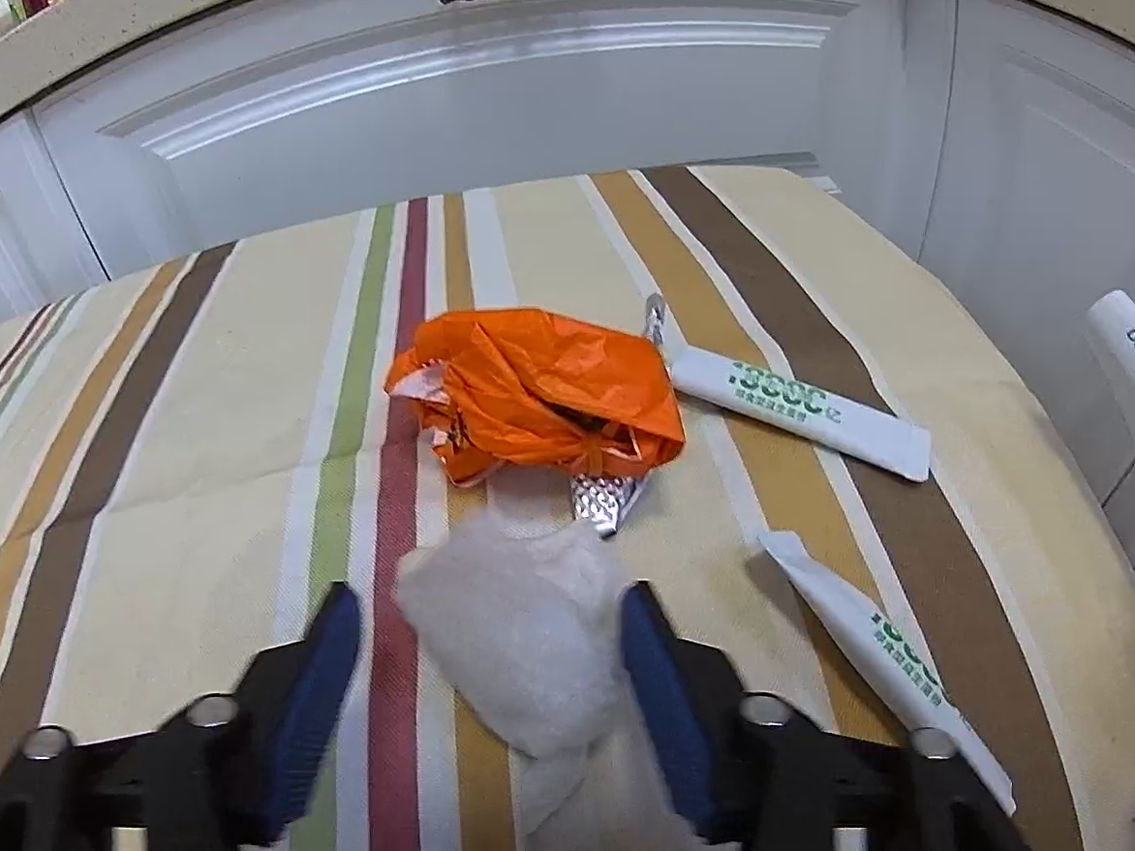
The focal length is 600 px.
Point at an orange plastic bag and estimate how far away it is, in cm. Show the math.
Position in the image: (540, 394)
Edges: (528, 307), (537, 464)
Apparent size = sqrt((537 - 528)^2 + (464 - 307)^2) = 157 px
Real size ≈ 3.7 cm
Distance from the camera = focal length * real size / apparent size = 600 * 3.7 / 157 = 14.1 cm
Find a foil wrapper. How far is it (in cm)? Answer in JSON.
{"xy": [602, 501], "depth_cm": 15.4}
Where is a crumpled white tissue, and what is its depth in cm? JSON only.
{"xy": [520, 647], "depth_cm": 11.6}
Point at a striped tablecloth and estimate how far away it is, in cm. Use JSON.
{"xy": [152, 443], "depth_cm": 21.6}
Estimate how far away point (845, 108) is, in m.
0.45
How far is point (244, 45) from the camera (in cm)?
33.0
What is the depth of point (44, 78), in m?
0.28
